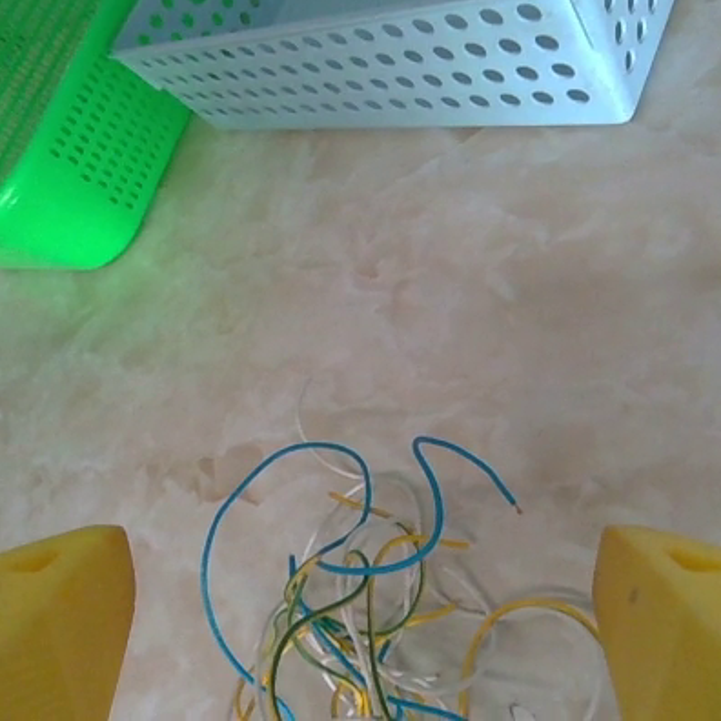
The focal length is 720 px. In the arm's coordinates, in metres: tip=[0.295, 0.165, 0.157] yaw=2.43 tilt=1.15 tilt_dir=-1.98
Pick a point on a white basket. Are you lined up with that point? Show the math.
White basket: at (423, 19)
Spot straight below the gripper: (665, 672)
Offset right in the image ≈ -0.016 m
Offset up in the image ≈ 0.210 m
Image right, in the arm's axes = (cos(yaw), sin(yaw)) = (cos(2.43), sin(2.43)) = (-0.757, 0.653)
Image up, in the arm's axes = (-sin(yaw), cos(yaw)) = (-0.653, -0.757)
Move = offset right × image right + offset up × image up = -0.016 × (-0.757, 0.653) + 0.210 × (-0.653, -0.757) = (-0.125, -0.169) m
Goal = tip + move = (0.295, 0.165) + (-0.125, -0.169) = (0.170, -0.004) m
Distance to move = √((-0.125)² + (-0.169)²) = 0.210 m
Lined up (within 0.02 m)? 0.210 ≥ 0.02, so no
